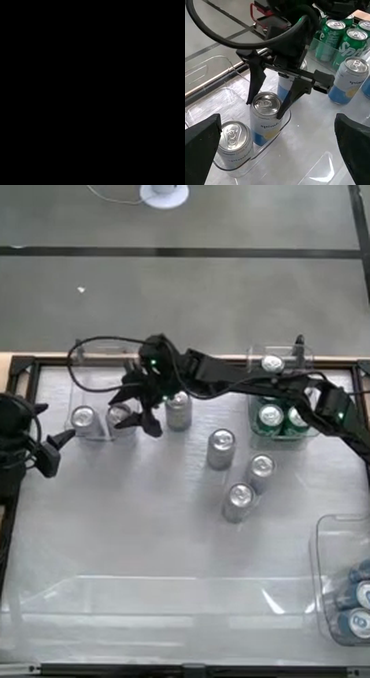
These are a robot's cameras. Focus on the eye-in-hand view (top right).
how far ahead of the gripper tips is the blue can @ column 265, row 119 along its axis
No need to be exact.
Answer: 16 cm.
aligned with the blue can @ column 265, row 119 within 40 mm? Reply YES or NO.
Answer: NO.
